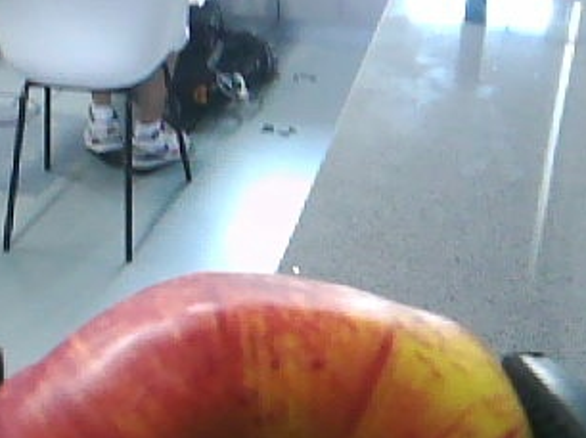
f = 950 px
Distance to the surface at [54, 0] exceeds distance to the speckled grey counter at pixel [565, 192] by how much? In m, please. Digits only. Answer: 1.05
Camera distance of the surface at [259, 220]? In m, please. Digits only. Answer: 2.73
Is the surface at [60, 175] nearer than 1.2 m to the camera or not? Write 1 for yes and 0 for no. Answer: 0
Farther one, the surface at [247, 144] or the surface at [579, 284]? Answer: surface at [247, 144]
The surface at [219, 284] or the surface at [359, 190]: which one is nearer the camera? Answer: surface at [219, 284]
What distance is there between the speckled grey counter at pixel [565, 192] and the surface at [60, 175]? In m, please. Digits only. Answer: 2.08
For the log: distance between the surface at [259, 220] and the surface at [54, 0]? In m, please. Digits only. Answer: 0.88
